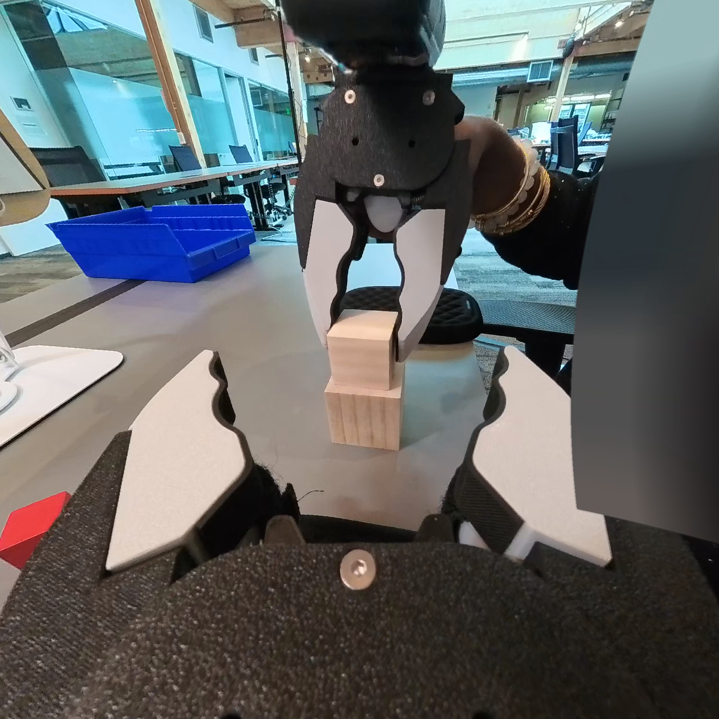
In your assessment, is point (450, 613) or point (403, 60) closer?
point (450, 613)

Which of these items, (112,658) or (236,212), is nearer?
(112,658)

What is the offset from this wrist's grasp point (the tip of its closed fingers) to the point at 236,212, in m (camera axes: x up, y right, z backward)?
(0.310, -0.267, -0.509)

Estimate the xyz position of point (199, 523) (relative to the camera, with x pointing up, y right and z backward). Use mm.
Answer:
(-33, -32, -61)

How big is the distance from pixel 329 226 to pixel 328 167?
0.030 meters

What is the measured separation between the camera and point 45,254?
12.244 feet

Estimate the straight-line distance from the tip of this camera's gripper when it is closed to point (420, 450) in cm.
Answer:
11.4

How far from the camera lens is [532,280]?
2286mm

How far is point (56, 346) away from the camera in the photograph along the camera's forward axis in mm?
367

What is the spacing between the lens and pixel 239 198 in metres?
3.698

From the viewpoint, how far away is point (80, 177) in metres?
2.377

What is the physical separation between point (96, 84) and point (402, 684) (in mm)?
6520

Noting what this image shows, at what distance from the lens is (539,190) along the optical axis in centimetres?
24.7

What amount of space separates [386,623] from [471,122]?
252 millimetres

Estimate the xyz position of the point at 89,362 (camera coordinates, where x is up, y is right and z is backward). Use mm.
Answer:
(-4, -299, -335)

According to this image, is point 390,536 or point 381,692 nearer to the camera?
point 381,692

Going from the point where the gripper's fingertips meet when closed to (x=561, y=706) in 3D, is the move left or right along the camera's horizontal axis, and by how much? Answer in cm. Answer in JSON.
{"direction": "right", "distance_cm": 2.5}

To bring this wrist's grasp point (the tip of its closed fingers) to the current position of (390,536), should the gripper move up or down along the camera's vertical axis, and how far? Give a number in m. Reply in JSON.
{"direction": "down", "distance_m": 0.103}

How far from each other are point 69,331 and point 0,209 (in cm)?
19.9

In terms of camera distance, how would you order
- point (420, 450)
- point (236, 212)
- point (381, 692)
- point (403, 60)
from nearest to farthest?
point (381, 692)
point (403, 60)
point (420, 450)
point (236, 212)

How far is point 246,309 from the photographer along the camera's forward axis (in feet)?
1.438

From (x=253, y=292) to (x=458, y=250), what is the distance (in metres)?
0.404

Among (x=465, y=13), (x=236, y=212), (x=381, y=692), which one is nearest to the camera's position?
(x=381, y=692)

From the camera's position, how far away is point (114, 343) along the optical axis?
375 millimetres

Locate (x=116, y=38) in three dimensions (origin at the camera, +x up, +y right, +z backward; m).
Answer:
(4.412, -3.346, -4.149)

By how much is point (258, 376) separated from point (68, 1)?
633.4 centimetres

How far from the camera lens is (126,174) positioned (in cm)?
459.4
